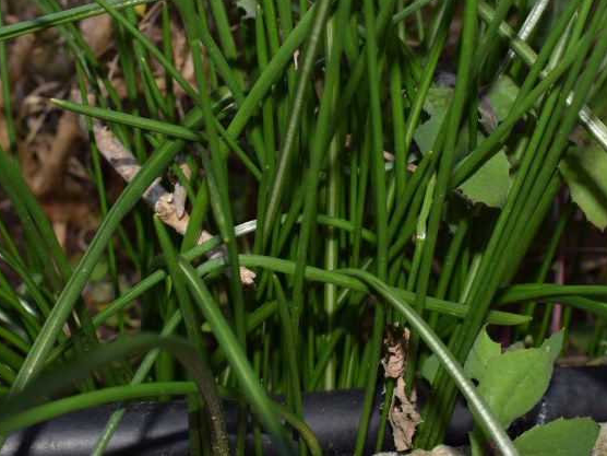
Checking: how far is the dead leaf fragment near x=400, y=399 from my camera right now? (Unit: cm) Reply in plain English.
That's 34.4 cm.
How long is the dead leaf fragment near x=400, y=399 please? (Unit: cm) Reply in plain English.
I'd say 3.8 cm.
